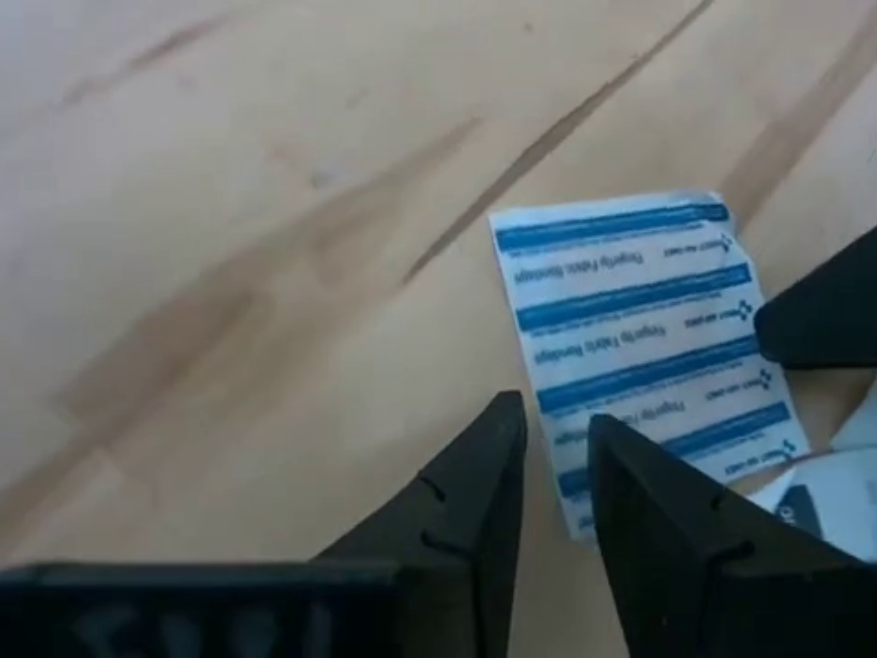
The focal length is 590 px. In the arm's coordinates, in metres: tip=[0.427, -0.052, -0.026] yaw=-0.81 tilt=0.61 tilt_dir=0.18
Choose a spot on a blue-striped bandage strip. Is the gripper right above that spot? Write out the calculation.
Blue-striped bandage strip: at (647, 357)
Going straight down, the gripper lands at: (549, 436)
Offset right in the picture ≈ 0.024 m
Offset up in the picture ≈ 0.016 m
Picture right, in the arm's axes = (cos(yaw), sin(yaw)) = (cos(-0.81), sin(-0.81)) = (0.689, -0.724)
Picture up, in the arm's axes = (-sin(yaw), cos(yaw)) = (0.724, 0.689)
Move = offset right × picture right + offset up × picture up = 0.024 × (0.689, -0.724) + 0.016 × (0.724, 0.689) = (0.028, -0.006) m
Goal = tip + move = (0.427, -0.052) + (0.028, -0.006) = (0.455, -0.058) m
Distance to move = √(0.028² + (-0.006)²) = 0.029 m
Lined up (within 0.02 m)? 0.029 ≥ 0.02, so no
